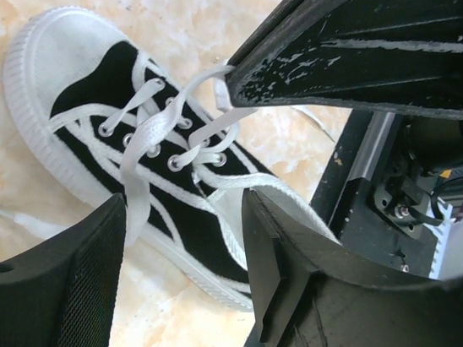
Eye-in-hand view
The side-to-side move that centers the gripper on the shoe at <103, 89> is 2.0 inches left.
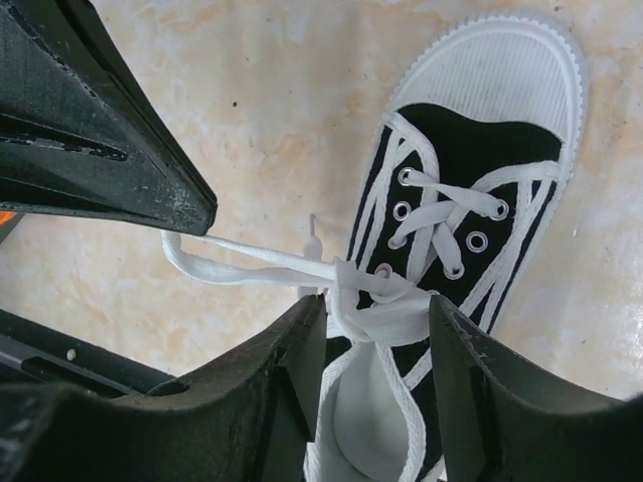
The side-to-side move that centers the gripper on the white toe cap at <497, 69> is 1.9 inches right.
